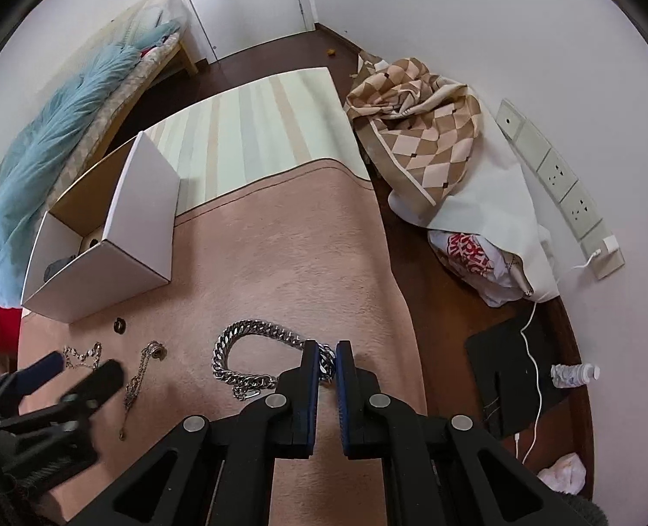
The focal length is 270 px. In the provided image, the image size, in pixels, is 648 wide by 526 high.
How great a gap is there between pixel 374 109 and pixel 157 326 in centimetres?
62.7

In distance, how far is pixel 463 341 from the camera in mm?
522

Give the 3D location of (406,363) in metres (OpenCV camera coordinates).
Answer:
(0.054, 0.064, 0.158)

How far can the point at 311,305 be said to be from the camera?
15.7 cm

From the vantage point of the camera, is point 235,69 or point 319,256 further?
point 235,69

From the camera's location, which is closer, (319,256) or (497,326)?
(319,256)

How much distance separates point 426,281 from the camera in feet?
1.951

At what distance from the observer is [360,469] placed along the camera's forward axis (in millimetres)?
111

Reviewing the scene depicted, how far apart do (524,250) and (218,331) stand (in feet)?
1.560

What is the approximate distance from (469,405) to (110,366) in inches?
24.28

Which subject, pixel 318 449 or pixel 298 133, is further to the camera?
pixel 298 133

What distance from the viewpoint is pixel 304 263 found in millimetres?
169

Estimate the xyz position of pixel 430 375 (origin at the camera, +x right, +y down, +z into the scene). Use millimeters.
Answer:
(230, 240, 506)

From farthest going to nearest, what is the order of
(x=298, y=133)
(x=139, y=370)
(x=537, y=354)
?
(x=537, y=354)
(x=298, y=133)
(x=139, y=370)

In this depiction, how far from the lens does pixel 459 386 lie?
481mm

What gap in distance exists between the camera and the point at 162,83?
5.590ft

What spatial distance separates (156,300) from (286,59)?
5.901ft

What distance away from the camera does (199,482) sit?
0.047 m

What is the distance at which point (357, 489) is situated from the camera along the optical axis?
0.346ft

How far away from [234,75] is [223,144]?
65.47 inches

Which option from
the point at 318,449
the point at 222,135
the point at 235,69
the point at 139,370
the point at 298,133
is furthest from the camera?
the point at 235,69

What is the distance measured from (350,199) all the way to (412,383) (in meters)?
0.137

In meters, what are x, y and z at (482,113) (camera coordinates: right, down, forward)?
(0.351, -0.345, 0.452)
